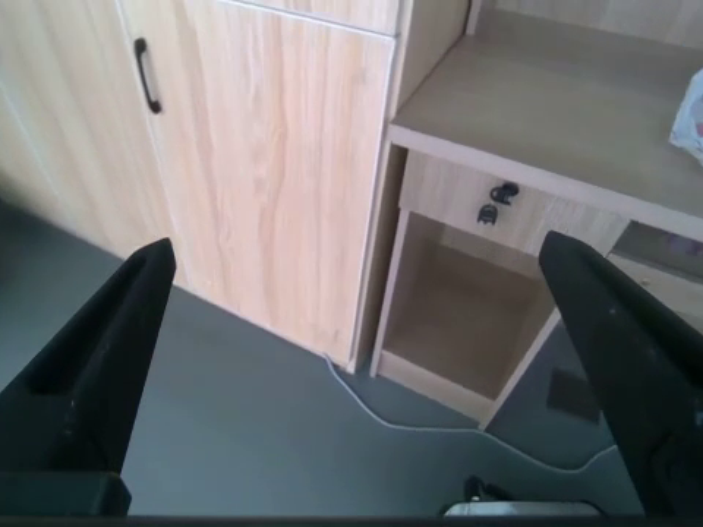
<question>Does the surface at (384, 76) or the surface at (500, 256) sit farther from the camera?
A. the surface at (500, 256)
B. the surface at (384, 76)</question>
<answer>A</answer>
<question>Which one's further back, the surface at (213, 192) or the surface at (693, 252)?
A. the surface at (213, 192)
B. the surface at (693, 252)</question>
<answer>A</answer>
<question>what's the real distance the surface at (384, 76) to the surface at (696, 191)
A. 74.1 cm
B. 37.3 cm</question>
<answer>B</answer>
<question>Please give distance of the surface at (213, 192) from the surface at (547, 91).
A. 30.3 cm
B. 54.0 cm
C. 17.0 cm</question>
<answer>B</answer>
